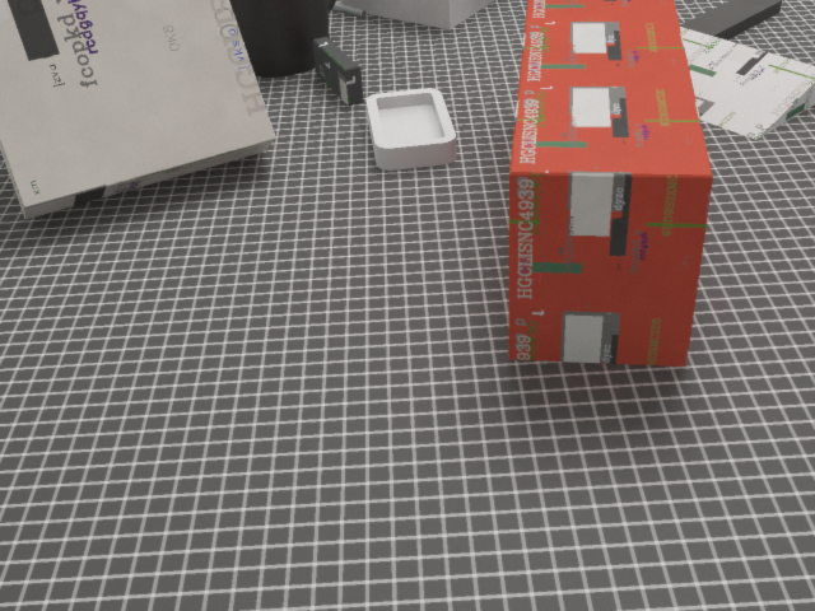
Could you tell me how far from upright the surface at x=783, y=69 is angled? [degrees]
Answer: 74
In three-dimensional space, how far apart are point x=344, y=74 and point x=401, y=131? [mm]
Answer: 65
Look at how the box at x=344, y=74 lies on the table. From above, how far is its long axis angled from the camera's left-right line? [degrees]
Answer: 65
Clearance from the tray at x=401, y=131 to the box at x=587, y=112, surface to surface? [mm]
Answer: 39
